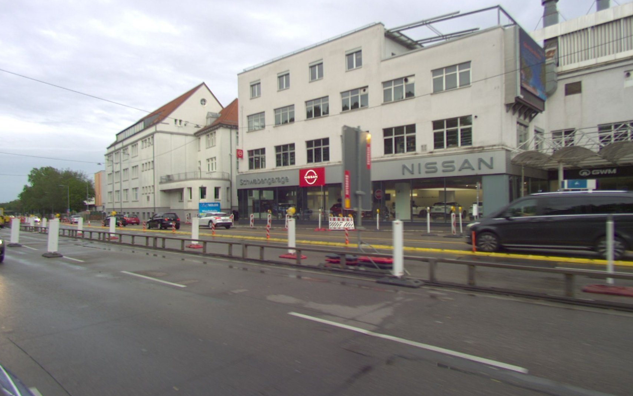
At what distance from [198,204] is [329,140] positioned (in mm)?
22673

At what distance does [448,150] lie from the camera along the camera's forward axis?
91.4ft

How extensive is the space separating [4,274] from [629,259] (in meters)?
16.2

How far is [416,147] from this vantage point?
1162 inches

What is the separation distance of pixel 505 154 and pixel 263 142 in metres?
23.8

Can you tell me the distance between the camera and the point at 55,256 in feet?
40.3

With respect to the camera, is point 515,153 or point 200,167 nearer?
point 515,153

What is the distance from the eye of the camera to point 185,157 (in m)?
58.2

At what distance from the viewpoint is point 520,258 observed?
11.1 m

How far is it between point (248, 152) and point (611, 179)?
112 feet

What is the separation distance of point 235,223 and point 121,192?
161 feet

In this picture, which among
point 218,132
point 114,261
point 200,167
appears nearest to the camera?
point 114,261

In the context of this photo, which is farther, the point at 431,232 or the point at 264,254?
the point at 431,232

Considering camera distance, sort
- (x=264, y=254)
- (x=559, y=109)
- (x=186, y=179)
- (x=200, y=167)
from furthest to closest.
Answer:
(x=200, y=167) → (x=186, y=179) → (x=559, y=109) → (x=264, y=254)

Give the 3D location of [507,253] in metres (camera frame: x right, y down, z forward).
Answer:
(6.25, 1.75, 12.31)

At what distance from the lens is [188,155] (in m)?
58.4

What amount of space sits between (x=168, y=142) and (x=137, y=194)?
509 inches

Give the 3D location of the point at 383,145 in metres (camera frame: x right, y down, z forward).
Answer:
(5.61, -4.26, 31.32)

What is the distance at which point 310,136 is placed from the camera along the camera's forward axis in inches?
1414

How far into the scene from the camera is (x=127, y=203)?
6660 cm

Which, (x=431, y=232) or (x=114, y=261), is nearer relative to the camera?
(x=114, y=261)

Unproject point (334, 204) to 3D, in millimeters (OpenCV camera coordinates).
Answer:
(1883, 709, 39667)

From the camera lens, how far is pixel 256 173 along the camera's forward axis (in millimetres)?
40413
